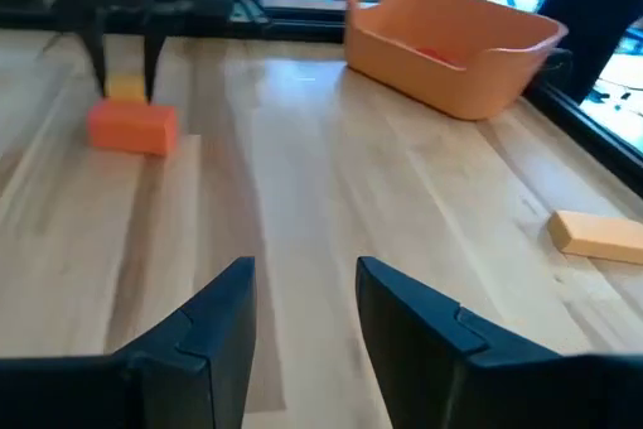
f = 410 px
Prompt: To slide the orange block at 131,126 toward the centre of the photo, which side of it should I push, right or left?
Response: Left

Prompt: Is the orange block at 131,126 most distant from the left or right edge of the photo?
Response: Right

